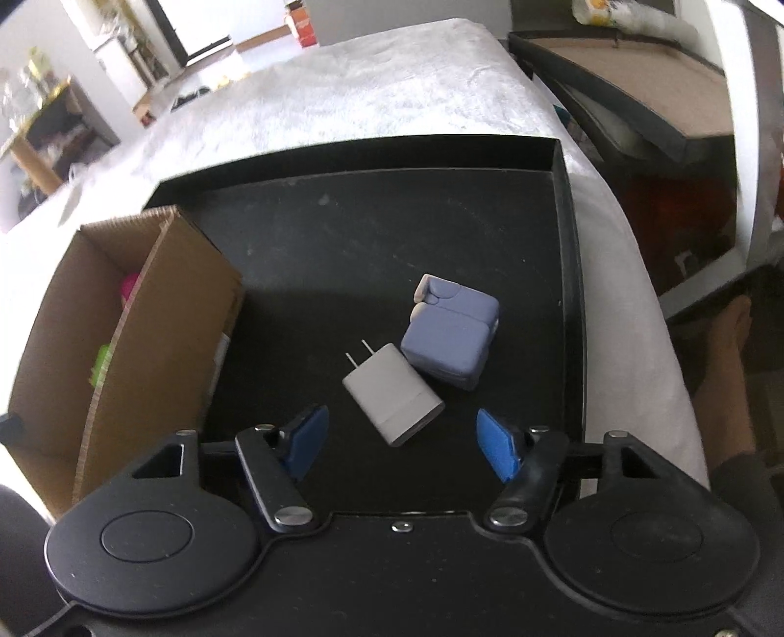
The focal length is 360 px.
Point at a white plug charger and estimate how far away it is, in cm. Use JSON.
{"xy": [385, 385], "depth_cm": 18.2}
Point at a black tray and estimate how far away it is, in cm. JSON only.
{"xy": [333, 233], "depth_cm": 25.2}
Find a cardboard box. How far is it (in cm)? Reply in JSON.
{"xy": [189, 268], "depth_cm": 17.8}
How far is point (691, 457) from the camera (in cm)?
14.2
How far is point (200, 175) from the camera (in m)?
0.296
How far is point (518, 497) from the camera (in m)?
0.062
